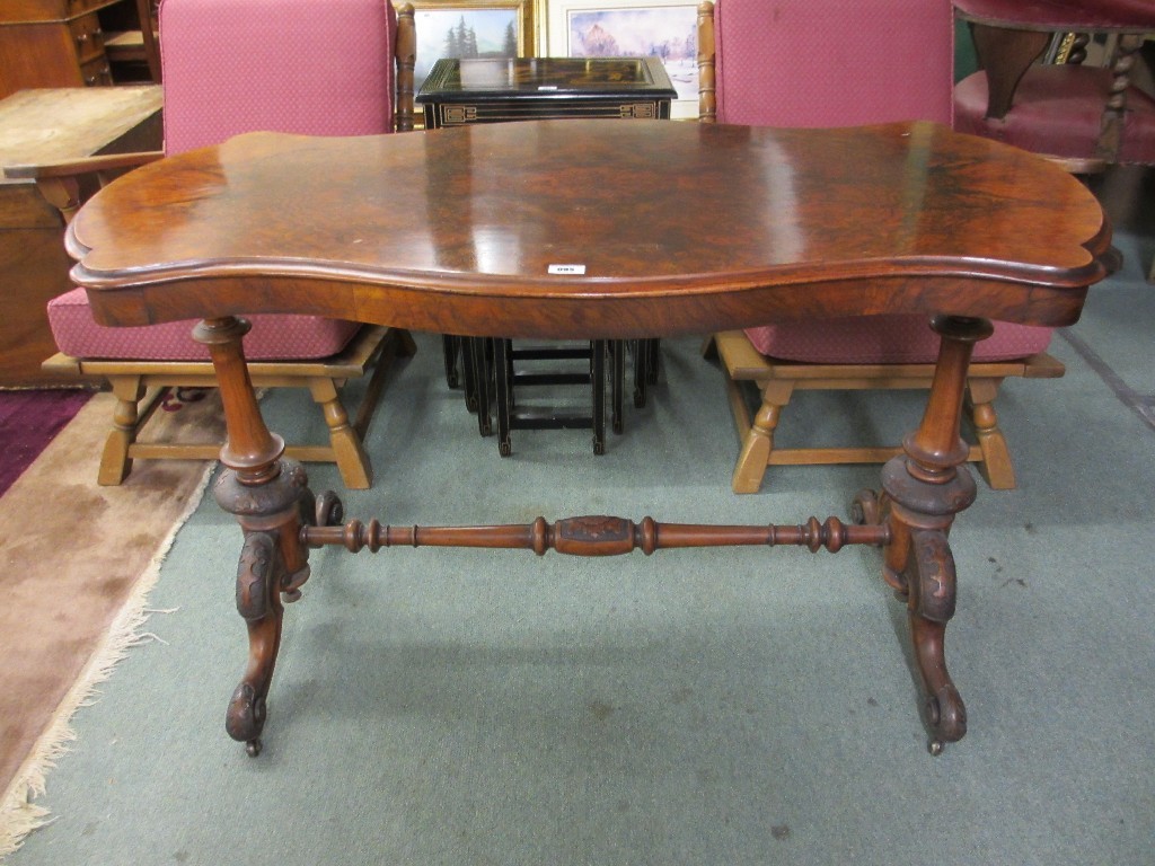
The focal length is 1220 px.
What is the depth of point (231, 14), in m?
2.11
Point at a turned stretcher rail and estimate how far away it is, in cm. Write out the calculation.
Pixel: (596, 533)
Edges: (300, 533), (887, 533)
Apparent size = 887 - 300 = 587 px
Physical size ≈ 83.0 cm
Distance from the camera = focal length × physical size / apparent size = 1220 × 83.0 / 587 = 172.5 cm
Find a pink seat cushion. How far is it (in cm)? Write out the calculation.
Pixel: (183, 342)
Edges: (53, 330), (349, 339)
Apparent size = √((349 - 53)² + (339 - 330)²) = 296 px
Physical size ≈ 47.5 cm
Distance from the camera = focal length × physical size / apparent size = 1220 × 47.5 / 296 = 195.8 cm
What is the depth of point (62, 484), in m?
2.16
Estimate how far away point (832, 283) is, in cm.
135.2
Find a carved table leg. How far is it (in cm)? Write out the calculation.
Pixel: (932, 518)
Edges: (932, 753), (943, 317)
Apparent size = √((943 - 932)² + (753 - 317)²) = 436 px
Physical size ≈ 59.5 cm
Distance from the camera = focal length × physical size / apparent size = 1220 × 59.5 / 436 = 166.5 cm
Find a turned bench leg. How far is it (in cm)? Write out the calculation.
Pixel: (122, 430)
Edges: (109, 486), (132, 376)
Apparent size = √((132 - 109)² + (486 - 376)²) = 112 px
Physical size ≈ 19.6 cm
Distance from the camera = focal length × physical size / apparent size = 1220 × 19.6 / 112 = 213.5 cm
